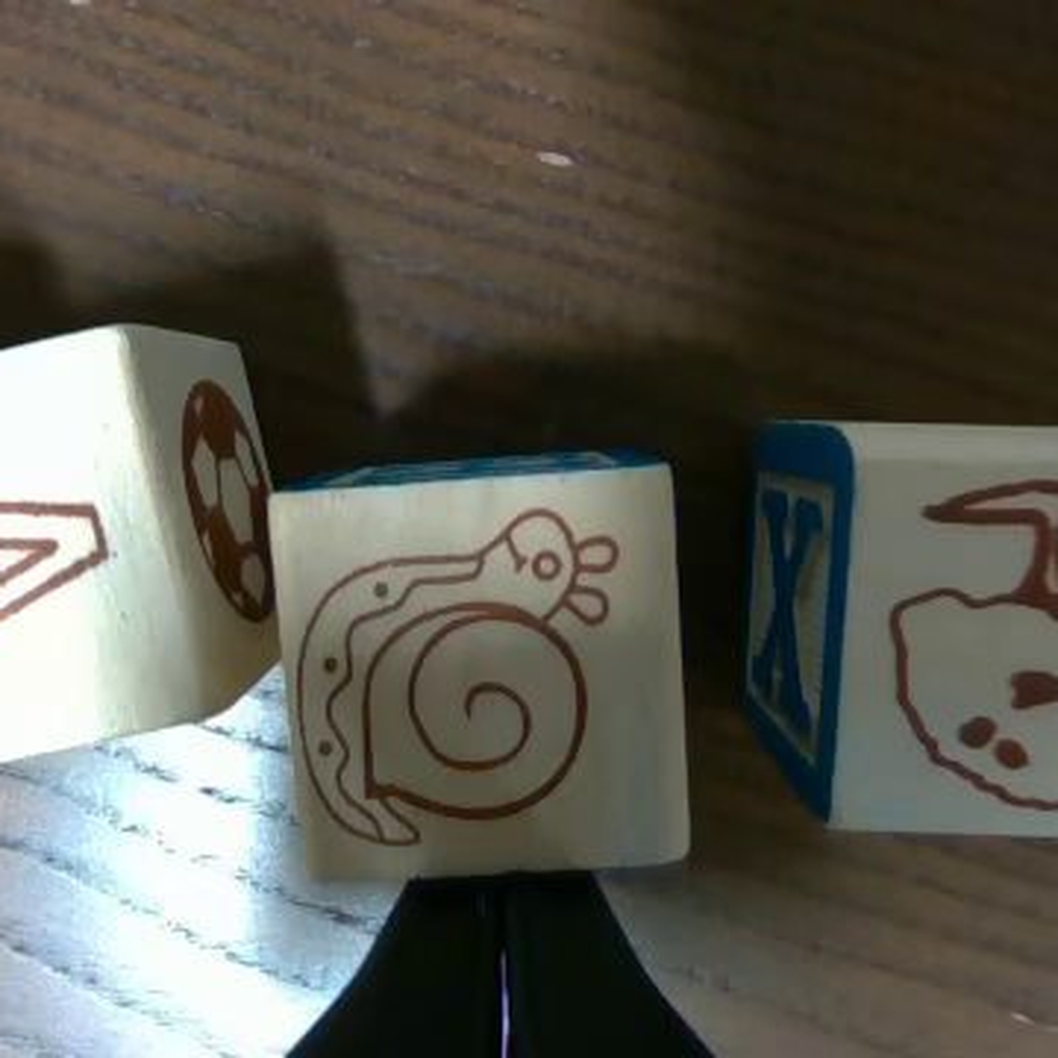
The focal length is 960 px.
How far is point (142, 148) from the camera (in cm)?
9.6
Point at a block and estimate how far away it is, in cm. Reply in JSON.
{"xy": [1006, 574], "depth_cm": 6.8}
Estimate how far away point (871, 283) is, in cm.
9.5
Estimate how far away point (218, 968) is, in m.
0.106
